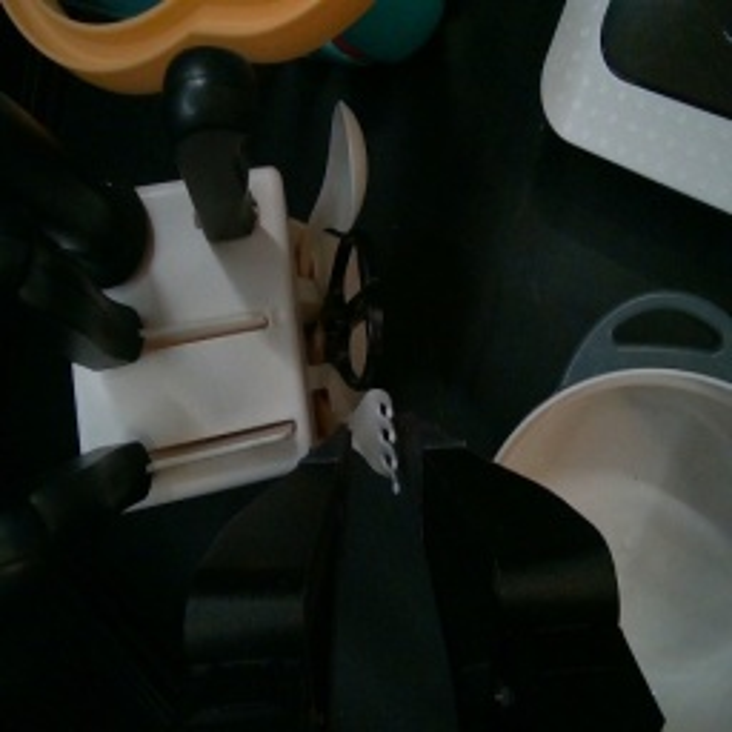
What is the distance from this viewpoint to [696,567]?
17.8 centimetres

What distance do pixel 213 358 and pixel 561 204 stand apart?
0.15 m

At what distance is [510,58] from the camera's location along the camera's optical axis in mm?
200

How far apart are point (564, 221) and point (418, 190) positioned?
6.9cm

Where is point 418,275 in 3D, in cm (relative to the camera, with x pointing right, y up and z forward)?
(2.6, 3.5, 22.4)

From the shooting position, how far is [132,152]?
31.5 cm

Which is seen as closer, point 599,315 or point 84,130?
point 599,315

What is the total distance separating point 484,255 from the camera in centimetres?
20.9

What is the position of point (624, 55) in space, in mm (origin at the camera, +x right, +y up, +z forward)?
(93, 85, 161)

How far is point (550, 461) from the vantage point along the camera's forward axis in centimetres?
19.4

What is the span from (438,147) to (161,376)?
15.0 cm

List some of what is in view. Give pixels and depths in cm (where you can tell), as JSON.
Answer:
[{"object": "white cutlery block", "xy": [201, 330], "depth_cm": 13.8}, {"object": "round white bowl", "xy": [613, 559]}, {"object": "slim white plastic fork", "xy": [341, 178]}]

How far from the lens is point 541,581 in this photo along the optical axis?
0.07 meters

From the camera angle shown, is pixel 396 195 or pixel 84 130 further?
pixel 84 130

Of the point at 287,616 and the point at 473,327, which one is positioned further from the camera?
the point at 473,327

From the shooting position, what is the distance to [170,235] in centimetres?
13.6

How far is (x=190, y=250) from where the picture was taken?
0.14 meters

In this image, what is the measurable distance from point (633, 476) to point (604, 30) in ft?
0.43
